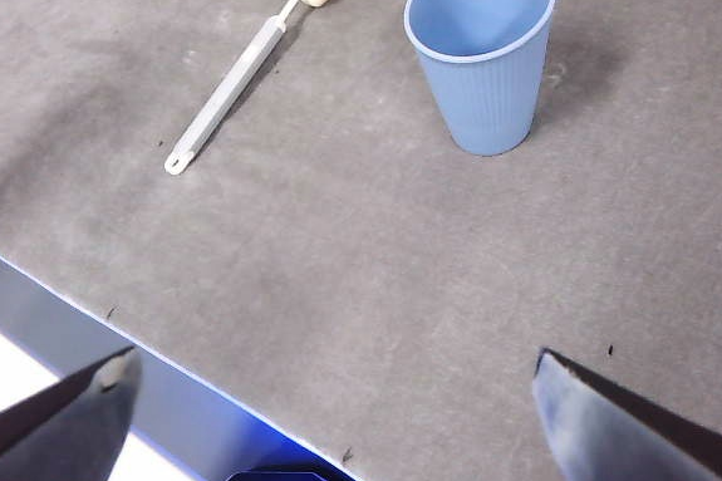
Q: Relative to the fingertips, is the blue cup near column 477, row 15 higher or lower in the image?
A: higher
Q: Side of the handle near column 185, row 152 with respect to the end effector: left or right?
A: left
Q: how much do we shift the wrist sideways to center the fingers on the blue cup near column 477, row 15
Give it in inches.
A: right by 3.4
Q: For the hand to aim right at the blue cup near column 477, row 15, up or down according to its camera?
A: up
